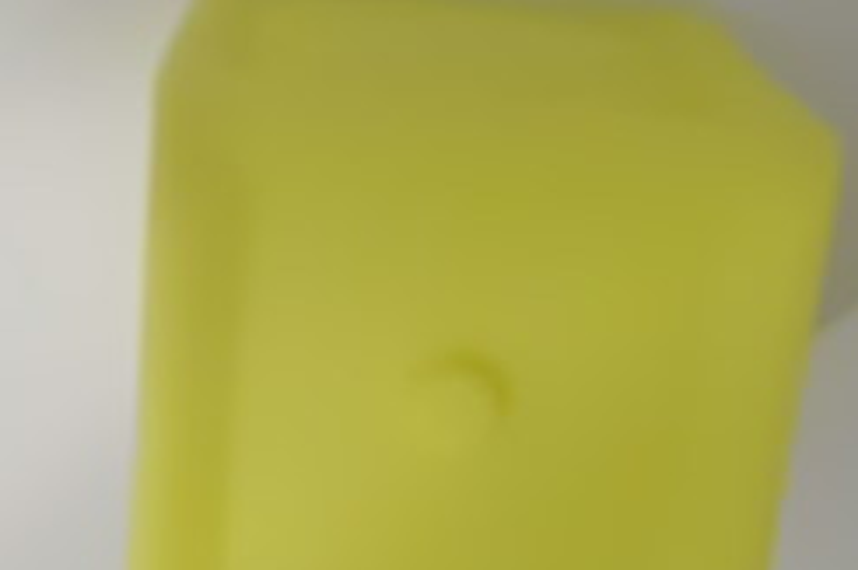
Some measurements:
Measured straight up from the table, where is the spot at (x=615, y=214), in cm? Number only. 5.2
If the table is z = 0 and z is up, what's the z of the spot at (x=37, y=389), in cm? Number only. 0.0
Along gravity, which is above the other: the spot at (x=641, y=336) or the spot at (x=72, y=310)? spot at (x=641, y=336)
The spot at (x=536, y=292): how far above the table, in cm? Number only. 5.2
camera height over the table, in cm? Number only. 18.9
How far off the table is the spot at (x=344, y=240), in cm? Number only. 5.2
